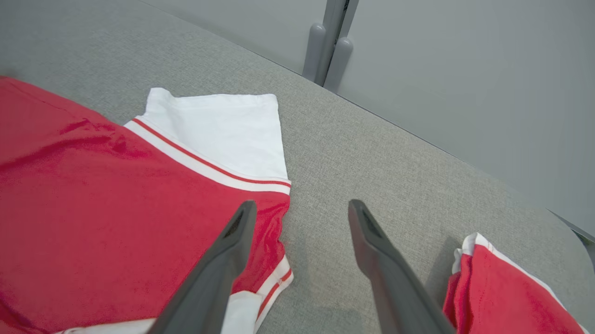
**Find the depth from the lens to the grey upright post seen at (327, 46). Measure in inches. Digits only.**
22.1

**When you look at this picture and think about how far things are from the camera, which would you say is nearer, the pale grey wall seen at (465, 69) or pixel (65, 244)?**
pixel (65, 244)

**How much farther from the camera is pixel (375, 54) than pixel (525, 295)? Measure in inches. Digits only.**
13.5

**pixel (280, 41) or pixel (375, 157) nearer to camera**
pixel (375, 157)

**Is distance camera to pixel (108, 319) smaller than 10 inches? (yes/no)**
yes

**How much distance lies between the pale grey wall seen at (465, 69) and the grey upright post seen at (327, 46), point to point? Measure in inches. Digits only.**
12.0

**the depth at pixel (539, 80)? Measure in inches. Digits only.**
15.6

